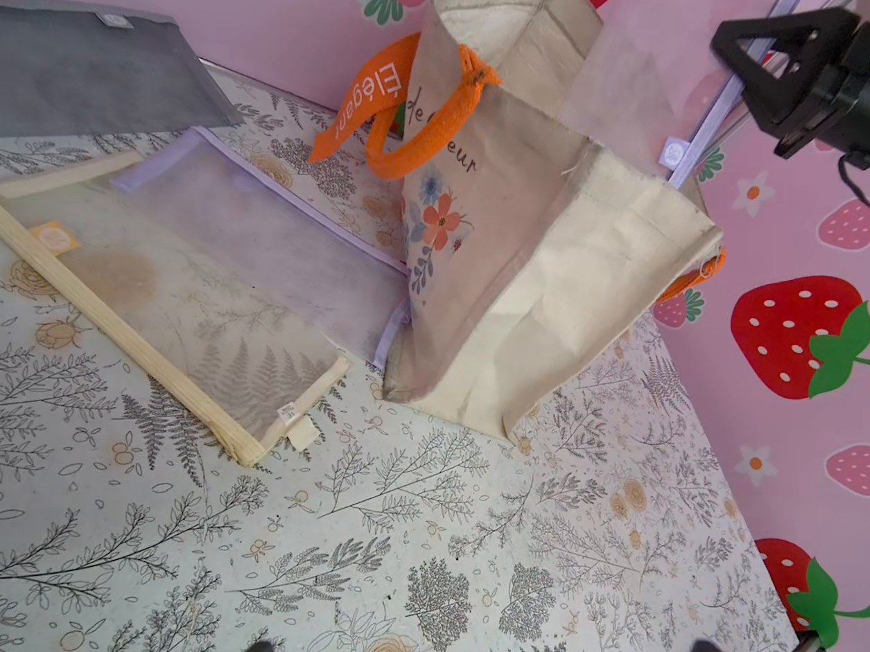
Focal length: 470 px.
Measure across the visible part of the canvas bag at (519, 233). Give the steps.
Real size ≈ 30.0 cm
Endpoints: (369, 62), (613, 340)
Apparent size = sqrt((613 - 369)^2 + (340 - 62)^2) = 370 px
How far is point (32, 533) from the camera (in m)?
0.25
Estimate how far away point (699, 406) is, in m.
0.78
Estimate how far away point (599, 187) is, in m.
0.28
